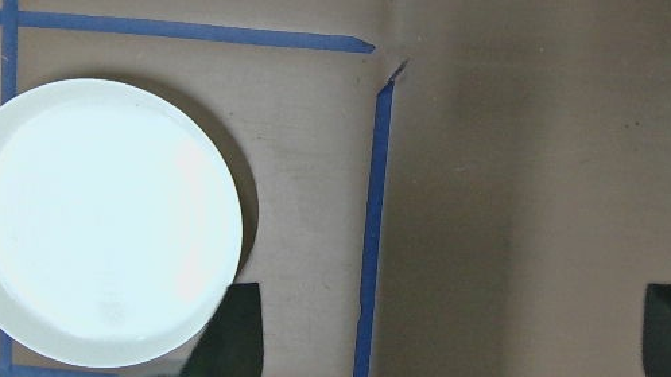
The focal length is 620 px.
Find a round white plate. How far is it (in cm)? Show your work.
Location: (97, 225)
Edges: (97, 80), (97, 366)
Span in pixels = 366 - 80 = 286 px
Physical span ~ 18.4 cm
Distance = focal length * physical span / span in pixels = 620 * 18.4 / 286 = 39.9 cm
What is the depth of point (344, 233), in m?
0.40
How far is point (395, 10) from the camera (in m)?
0.38
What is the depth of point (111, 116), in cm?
38.7
